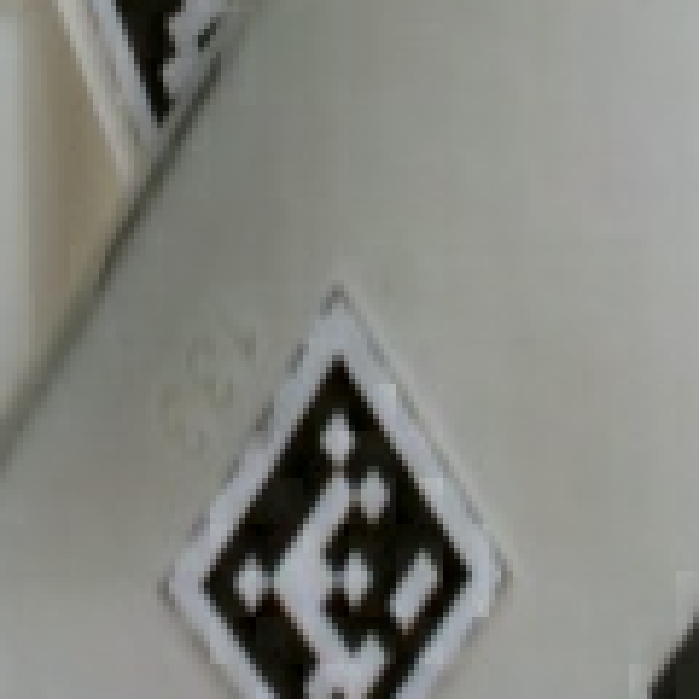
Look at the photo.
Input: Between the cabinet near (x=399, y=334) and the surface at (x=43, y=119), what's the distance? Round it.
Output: 5 centimeters
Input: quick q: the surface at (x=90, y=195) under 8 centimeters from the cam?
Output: nope
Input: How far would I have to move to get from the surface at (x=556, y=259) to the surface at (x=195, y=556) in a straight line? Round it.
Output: 4 centimeters
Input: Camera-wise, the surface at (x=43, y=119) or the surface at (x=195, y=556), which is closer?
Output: the surface at (x=195, y=556)
